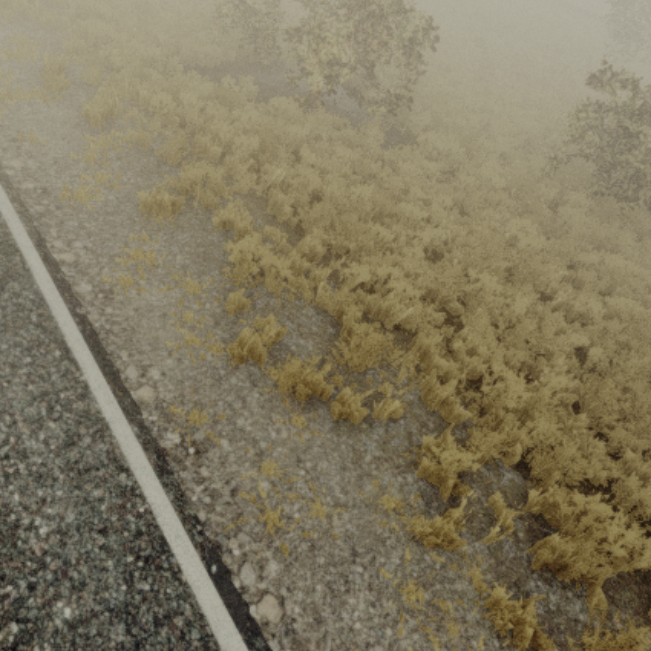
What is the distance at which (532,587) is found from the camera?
16.7 feet

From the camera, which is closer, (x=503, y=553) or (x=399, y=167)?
(x=503, y=553)

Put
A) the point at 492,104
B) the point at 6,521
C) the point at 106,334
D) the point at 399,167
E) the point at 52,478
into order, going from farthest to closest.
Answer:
the point at 492,104 → the point at 399,167 → the point at 106,334 → the point at 52,478 → the point at 6,521

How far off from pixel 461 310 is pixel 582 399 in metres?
2.00

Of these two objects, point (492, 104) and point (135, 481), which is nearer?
point (135, 481)

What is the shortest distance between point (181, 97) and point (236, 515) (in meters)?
8.29

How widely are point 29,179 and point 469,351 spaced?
6.96 meters

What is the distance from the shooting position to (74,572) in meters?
3.79

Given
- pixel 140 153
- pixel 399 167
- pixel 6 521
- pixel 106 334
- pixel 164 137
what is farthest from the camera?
pixel 399 167

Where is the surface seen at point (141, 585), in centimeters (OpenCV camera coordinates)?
(-143, 199, 390)

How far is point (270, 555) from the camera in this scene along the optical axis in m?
4.52

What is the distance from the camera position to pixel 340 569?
4637 mm

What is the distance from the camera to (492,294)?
327 inches

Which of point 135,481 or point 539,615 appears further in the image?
point 539,615

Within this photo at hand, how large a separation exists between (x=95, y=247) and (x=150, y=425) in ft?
9.45

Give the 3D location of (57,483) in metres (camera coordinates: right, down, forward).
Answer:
(-2.29, 1.32, 4.17)

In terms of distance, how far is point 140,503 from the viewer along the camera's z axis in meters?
4.30

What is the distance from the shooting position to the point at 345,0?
10582mm

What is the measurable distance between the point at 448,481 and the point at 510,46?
75.8ft

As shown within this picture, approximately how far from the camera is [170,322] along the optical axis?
5929mm

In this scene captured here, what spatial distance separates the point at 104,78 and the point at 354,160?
566 cm

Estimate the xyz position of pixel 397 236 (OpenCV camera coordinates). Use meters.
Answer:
(1.26, -1.61, 8.70)

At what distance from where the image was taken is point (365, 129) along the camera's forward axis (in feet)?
37.4
